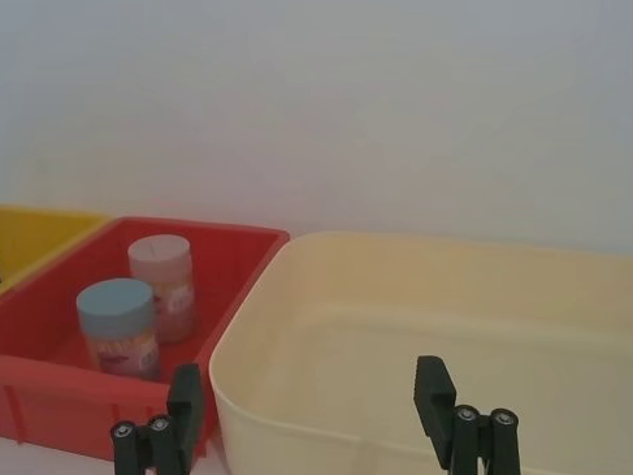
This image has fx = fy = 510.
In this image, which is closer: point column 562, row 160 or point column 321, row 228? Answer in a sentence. Point column 562, row 160 is in front.
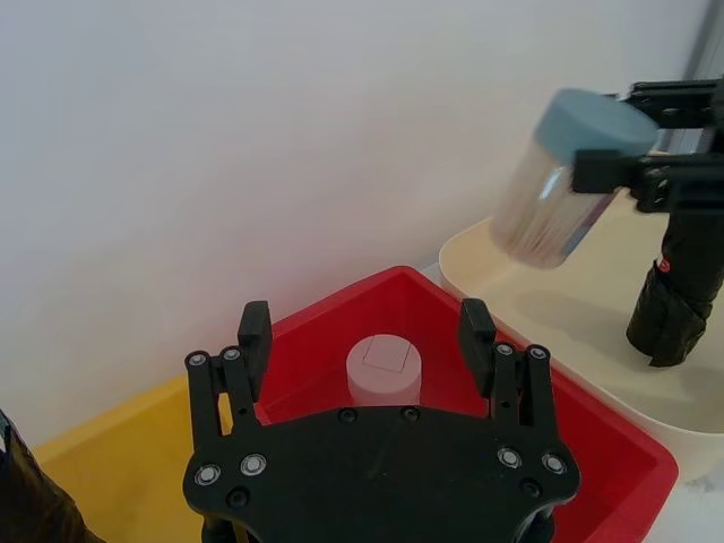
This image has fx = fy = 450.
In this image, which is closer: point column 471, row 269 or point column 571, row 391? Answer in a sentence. Point column 571, row 391 is in front.
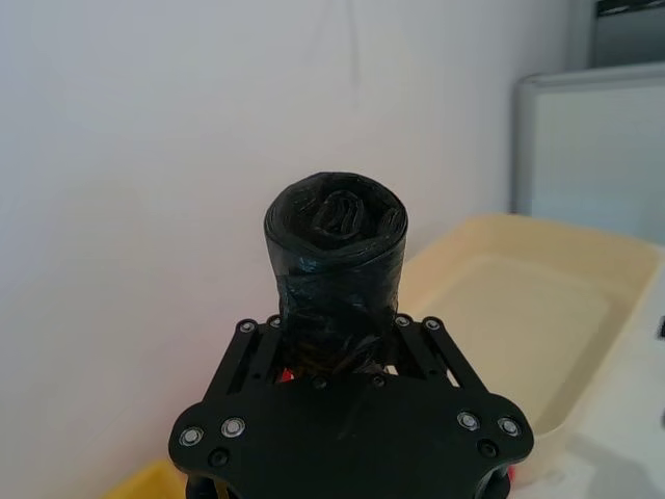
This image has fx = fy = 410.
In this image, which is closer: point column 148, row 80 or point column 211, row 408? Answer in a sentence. Point column 211, row 408 is in front.
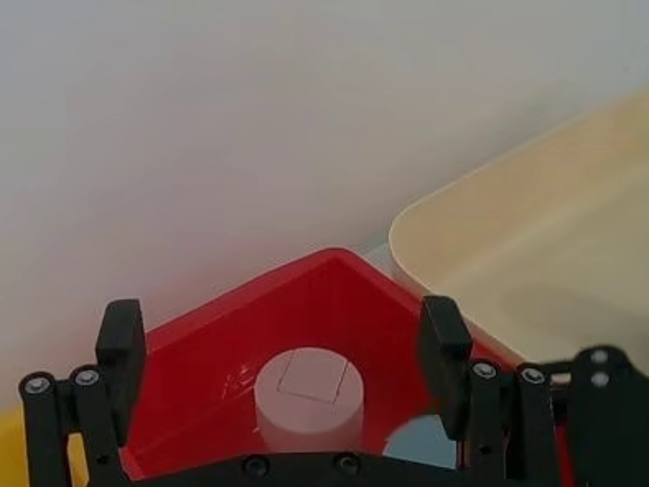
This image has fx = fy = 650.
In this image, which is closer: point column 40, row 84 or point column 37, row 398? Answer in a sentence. Point column 37, row 398 is in front.
